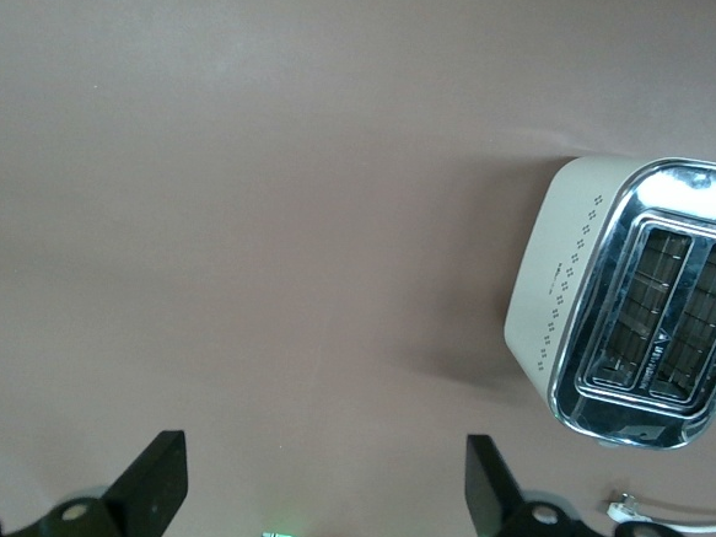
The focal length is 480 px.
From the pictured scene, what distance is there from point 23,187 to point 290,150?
12.70 inches

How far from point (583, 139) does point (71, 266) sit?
62.5 centimetres

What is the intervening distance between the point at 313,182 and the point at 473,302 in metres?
0.239

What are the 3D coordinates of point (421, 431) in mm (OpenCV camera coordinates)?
(84, 214, 621)

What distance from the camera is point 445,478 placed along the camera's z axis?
0.636 metres

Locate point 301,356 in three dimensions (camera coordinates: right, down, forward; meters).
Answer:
(-0.071, 0.112, 0.602)

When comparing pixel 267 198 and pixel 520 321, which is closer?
pixel 520 321

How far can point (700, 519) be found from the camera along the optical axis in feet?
2.084

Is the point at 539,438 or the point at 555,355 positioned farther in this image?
the point at 539,438

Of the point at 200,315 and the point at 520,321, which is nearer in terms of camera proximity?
the point at 520,321

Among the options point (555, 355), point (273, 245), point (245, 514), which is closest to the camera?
point (555, 355)

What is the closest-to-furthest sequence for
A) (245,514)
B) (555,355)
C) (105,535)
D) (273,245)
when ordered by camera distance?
(105,535) → (555,355) → (273,245) → (245,514)

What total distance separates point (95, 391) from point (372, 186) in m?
0.452

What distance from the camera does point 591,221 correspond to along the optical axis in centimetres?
40.2

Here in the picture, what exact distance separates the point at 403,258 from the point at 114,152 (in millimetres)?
358

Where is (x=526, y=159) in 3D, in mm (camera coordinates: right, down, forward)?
(190, -124, 536)

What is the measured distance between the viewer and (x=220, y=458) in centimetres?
64.2

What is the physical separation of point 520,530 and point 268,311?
0.511m

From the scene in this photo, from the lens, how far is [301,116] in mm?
533

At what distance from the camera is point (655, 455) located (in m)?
0.617

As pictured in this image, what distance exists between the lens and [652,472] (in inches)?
24.49

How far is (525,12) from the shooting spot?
50.0 cm

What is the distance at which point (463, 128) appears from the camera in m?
0.530
